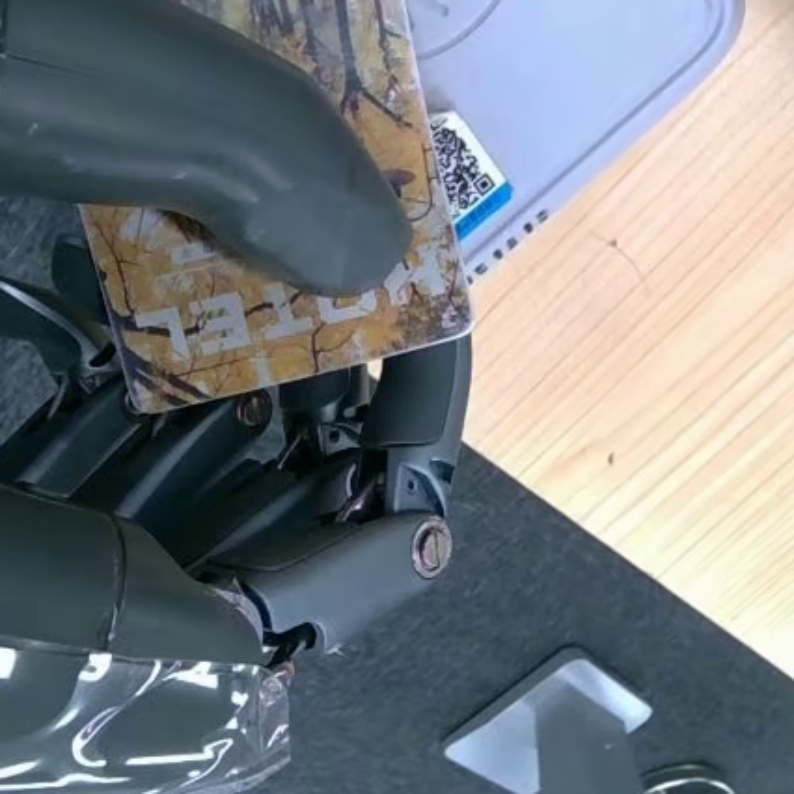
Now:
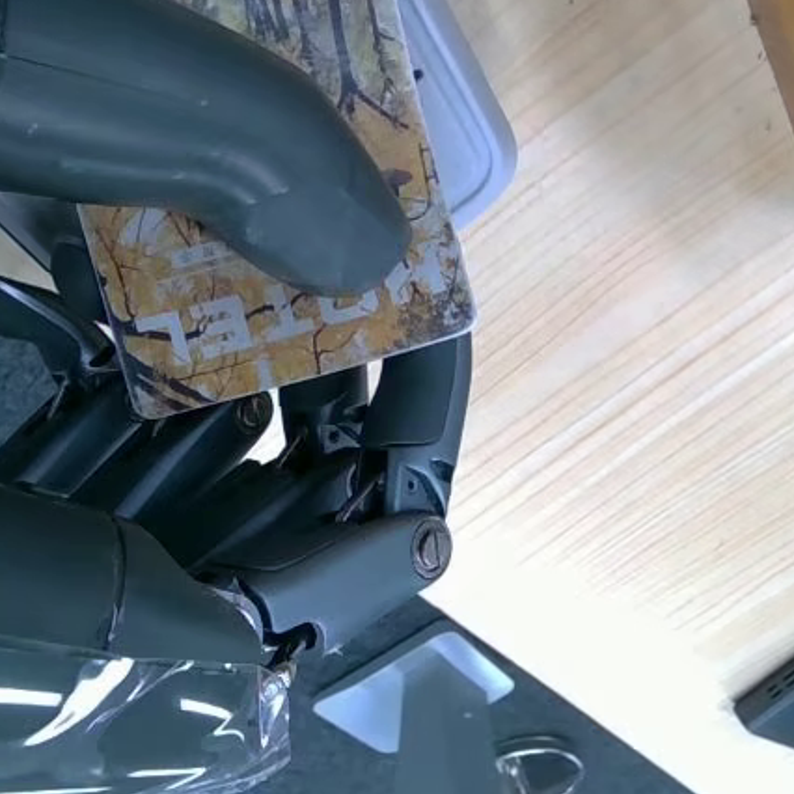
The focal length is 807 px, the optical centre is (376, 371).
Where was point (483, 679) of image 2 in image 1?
[619, 707]
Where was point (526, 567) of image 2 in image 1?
[739, 516]
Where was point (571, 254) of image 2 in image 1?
[775, 141]
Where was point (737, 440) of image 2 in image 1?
out of view
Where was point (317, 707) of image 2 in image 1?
[448, 751]
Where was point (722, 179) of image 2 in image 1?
out of view
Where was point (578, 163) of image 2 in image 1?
[780, 32]
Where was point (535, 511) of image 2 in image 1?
[747, 448]
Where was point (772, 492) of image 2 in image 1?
out of view
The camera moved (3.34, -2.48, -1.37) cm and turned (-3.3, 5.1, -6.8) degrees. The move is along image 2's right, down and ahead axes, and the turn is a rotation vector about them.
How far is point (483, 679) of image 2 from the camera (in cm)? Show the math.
Match in image 1: (619, 707)
Lens distortion: small
Without the rotation = (619, 707) rotated by (3.3, -5.1, 6.8) degrees = (501, 669)
Parallax in x = 501 - 483 = 18 px
Pixels from centre = 501 - 376 = 125 px
Depth = (focal length * move right - pixels from centre * move ahead) / parallax = (807 * 3.34 - 125 * (-1.37)) / 18 = (2695.38 - (-171.25)) / 18 = 2866.63 / 18 = 159.3 cm
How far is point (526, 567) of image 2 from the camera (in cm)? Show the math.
Match in image 1: (739, 516)
Lens distortion: small
Without the rotation = (739, 516) rotated by (3.3, -5.1, 6.8) degrees = (637, 500)
Parallax in x = 637 - 526 = 111 px
Pixels from centre = 637 - 376 = 261 px
Depth = (focal length * move right - pixels from centre * move ahead) / parallax = (807 * 3.34 - 261 * (-1.37)) / 111 = (2695.38 - (-357.57)) / 111 = 3052.95 / 111 = 27.5 cm
